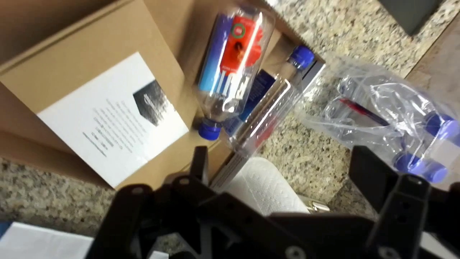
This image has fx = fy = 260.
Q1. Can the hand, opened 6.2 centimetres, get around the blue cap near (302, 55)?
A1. Yes

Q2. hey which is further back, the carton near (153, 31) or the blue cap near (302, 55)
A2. blue cap

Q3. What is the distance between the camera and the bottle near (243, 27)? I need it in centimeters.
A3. 31.1

